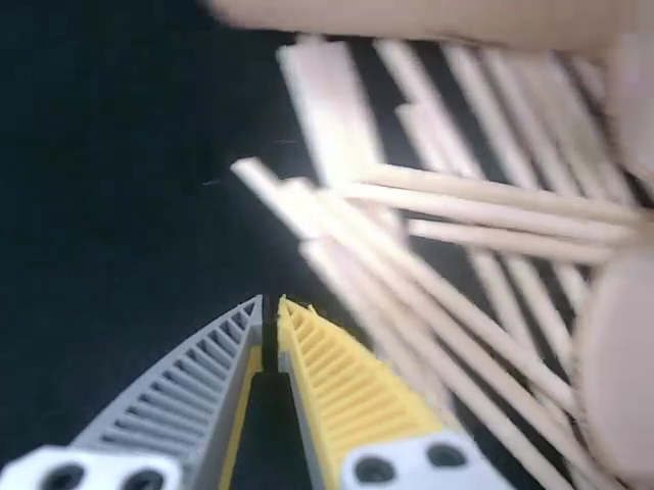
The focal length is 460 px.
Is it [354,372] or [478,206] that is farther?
[478,206]

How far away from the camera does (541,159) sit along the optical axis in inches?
5.61

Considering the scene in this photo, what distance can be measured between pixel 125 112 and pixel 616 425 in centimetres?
17.2

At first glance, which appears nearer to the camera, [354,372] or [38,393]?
[354,372]

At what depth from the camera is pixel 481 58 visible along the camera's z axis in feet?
0.478

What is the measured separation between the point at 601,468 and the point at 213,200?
0.140 metres

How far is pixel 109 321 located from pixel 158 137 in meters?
0.057

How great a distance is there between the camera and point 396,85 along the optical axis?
0.145 metres

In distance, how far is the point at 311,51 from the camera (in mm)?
145

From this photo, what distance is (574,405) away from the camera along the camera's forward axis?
0.443 ft

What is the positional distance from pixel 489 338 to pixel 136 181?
0.377ft

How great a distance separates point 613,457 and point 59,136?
191mm

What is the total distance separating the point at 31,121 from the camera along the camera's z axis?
144 millimetres

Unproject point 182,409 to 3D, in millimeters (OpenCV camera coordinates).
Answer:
(-27, 31, 87)

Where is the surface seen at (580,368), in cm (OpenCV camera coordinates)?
(7.4, 3.6, 13.5)

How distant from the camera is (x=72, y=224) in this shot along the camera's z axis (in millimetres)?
138

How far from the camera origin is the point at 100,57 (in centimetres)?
14.5

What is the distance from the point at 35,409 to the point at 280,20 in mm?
139

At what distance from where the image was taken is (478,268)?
0.140 metres

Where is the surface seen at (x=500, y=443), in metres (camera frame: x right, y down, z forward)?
(0.050, 0.058, 0.135)

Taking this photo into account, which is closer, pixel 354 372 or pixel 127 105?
pixel 354 372
